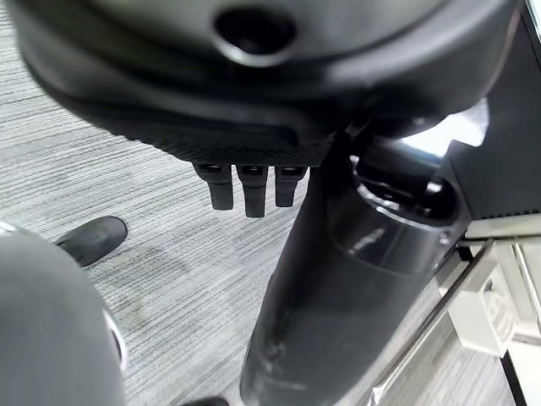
1. What distance separates the point at column 98, row 134 from the camera?
Somewhere near 21.4 inches.
2. Let me know the depth of the point at column 277, row 228.
28.5 inches, roughly.
3. Give the depth of the point at column 144, row 211 relative to the camera.
Close to 22.4 inches.
4. What is the distance between the point at column 98, row 134 and the point at column 446, row 364, measured point to point?
53.5 inches or so.
5. Give me the depth of the point at column 59, row 206.
The point at column 59, row 206 sits about 19.6 inches away.
